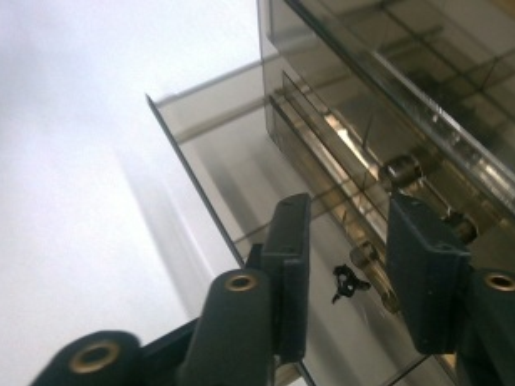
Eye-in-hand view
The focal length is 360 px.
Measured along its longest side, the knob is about 0.5 in.
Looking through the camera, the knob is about 4.6 in away.
